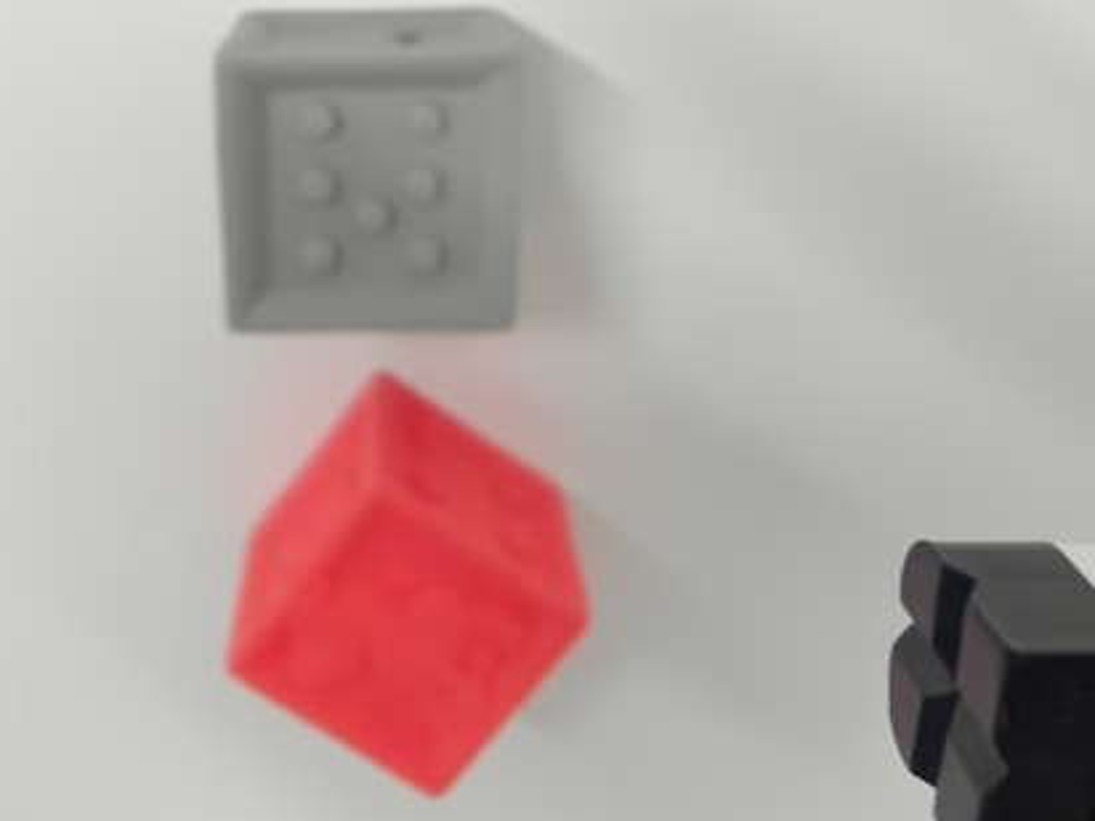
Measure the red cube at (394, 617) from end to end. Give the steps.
True size ≈ 7.4 cm
Opposite edges: (322, 726), (504, 451)
Apparent size = √((504 - 322)² + (726 - 451)²) = 330 px
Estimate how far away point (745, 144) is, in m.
0.298
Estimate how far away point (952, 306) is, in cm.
30.9
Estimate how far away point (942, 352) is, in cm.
31.2
